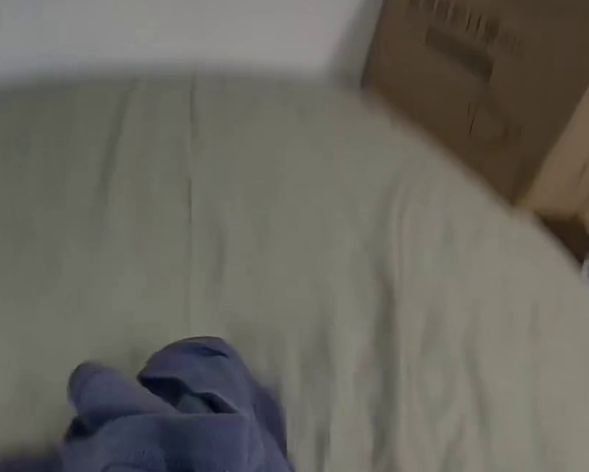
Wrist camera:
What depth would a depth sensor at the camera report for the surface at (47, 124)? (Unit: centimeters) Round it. 53 cm
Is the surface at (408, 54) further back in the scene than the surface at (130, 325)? yes
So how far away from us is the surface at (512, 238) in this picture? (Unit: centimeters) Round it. 65 cm
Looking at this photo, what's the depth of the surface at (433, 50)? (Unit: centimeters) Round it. 90 cm
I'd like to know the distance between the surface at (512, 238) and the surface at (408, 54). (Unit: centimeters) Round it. 56 cm
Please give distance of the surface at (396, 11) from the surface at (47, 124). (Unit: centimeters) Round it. 88 cm
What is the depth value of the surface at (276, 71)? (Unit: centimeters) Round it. 91 cm
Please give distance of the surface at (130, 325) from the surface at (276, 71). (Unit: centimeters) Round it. 75 cm
